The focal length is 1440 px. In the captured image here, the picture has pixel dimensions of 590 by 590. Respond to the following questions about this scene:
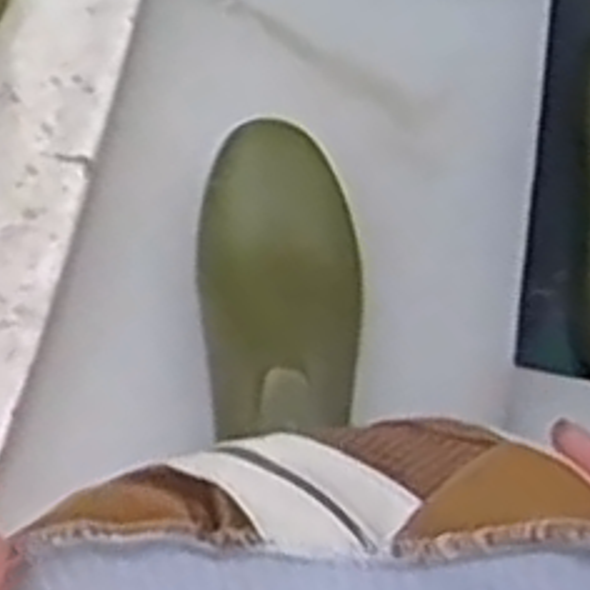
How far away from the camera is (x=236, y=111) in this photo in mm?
786

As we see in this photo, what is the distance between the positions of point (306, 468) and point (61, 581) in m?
0.085

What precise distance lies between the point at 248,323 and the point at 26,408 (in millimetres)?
129

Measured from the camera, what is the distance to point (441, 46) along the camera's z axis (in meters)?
0.810

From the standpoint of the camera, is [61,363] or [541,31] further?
[541,31]

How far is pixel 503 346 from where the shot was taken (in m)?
0.741

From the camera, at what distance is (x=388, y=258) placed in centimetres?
76.8

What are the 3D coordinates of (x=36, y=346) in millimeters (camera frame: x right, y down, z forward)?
(-125, 25, 693)

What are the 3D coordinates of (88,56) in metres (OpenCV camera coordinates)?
(-0.112, -0.130, 0.777)

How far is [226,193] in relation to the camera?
2.318 ft

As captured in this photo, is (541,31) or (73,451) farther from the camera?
(541,31)

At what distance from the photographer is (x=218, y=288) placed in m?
0.679

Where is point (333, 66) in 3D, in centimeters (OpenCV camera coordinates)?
(2.2, -12.7, 79.7)

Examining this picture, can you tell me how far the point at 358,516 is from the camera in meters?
0.450

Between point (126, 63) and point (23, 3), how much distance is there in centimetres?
6.9

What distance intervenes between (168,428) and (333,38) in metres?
0.240

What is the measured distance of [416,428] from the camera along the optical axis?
1.492ft

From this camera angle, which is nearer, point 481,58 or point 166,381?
point 166,381

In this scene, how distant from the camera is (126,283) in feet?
2.453

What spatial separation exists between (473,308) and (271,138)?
0.137 m

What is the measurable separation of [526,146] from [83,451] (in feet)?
0.957
